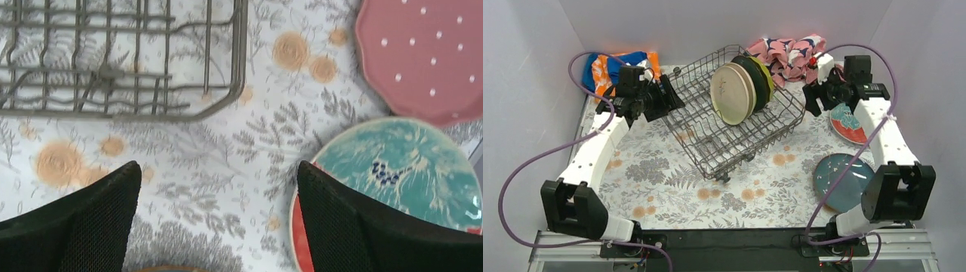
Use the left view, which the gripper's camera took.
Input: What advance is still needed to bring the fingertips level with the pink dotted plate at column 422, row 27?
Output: 8.8 in
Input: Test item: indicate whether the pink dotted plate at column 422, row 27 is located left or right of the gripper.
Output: right
